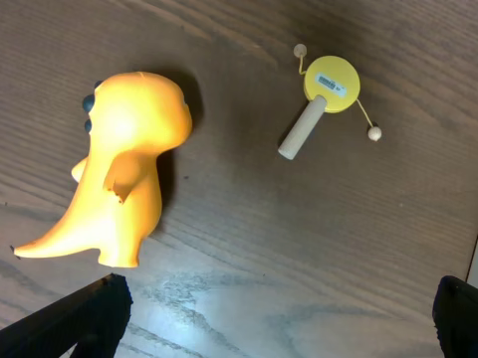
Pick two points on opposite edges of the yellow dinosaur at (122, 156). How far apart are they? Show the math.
Actual size ≈ 13.2 cm
Edges: (79, 251), (161, 75)
Apparent size = √((161 - 79)² + (251 - 75)²) = 194 px
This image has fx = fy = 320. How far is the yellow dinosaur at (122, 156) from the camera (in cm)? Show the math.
Distance from the camera = focal length · actual size / apparent size = 320 · 13.2 / 194 = 21.8 cm
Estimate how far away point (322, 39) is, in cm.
29.2
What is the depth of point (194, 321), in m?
0.272
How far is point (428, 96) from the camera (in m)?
0.301
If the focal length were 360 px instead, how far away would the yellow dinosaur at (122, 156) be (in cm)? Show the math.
Distance from the camera = focal length · actual size / apparent size = 360 · 13.2 / 194 = 24.5 cm
